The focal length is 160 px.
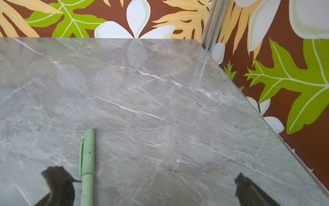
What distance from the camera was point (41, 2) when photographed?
351 millimetres

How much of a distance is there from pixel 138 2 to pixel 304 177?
1.478ft

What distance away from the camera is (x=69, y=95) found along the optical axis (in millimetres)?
267

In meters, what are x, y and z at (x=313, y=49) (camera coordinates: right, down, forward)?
(0.230, -0.078, 0.265)

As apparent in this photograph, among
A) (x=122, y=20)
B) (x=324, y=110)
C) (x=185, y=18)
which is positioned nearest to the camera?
(x=324, y=110)

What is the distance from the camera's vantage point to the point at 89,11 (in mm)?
388

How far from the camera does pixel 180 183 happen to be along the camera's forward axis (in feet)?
0.654

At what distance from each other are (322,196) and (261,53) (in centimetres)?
24.7

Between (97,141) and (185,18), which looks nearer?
(97,141)

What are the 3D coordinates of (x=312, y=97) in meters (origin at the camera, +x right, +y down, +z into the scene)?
(0.232, -0.010, 0.275)

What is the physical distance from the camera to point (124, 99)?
0.282 meters

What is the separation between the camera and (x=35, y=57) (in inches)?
12.94

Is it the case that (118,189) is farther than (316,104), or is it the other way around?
(316,104)

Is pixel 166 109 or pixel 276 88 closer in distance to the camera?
pixel 166 109

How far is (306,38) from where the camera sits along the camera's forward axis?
0.895 feet

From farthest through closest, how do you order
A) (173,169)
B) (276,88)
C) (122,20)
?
(122,20) → (276,88) → (173,169)

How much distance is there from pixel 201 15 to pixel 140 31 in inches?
7.25

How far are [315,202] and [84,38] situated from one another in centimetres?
51.4

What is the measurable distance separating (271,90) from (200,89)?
144mm

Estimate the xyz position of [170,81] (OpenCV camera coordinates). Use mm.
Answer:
(12, -42, 337)

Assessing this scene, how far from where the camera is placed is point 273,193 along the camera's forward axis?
8.22 inches

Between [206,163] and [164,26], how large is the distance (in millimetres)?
374

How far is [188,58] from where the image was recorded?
0.413 m
